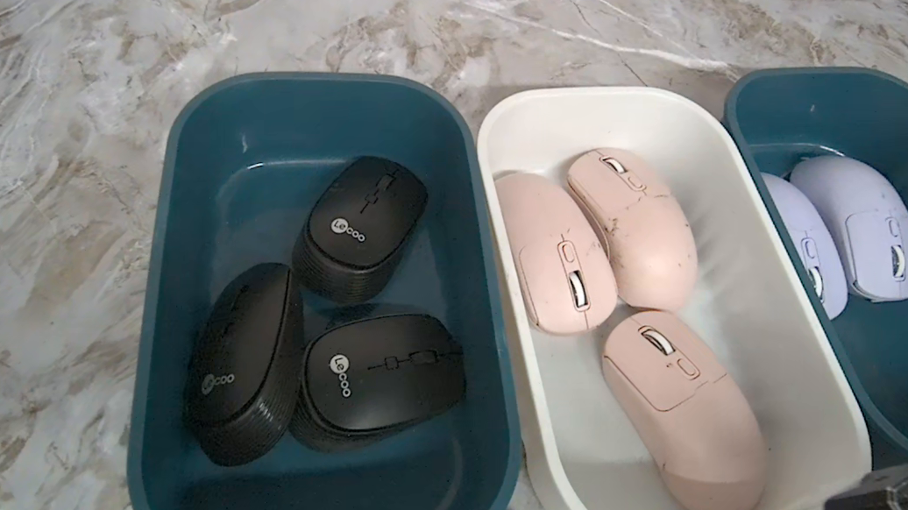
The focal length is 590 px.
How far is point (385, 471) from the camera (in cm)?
30.4
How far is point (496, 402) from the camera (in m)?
0.276
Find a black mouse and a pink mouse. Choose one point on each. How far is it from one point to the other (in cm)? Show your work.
Black mouse: pixel (353, 241), depth ≈ 32.8 cm
Pink mouse: pixel (669, 380), depth ≈ 31.2 cm
Difference in the image plane ≈ 18.2 cm
Depth difference = 32.8 − 31.2 = 1.6 cm
Total distance = √(difference in the image plane² + depth difference²) = √(18.2² + 1.6²) = 18.3 cm
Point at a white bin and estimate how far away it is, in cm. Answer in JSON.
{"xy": [592, 471], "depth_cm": 31.8}
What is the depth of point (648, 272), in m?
0.351
